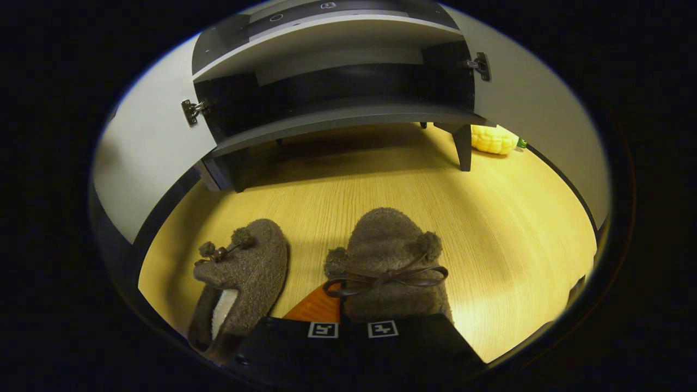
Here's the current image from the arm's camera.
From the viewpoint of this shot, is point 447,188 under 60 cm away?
yes
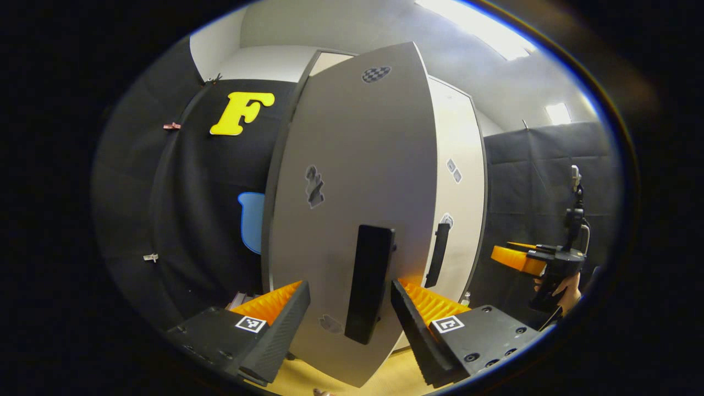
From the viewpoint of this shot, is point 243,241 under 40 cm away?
no
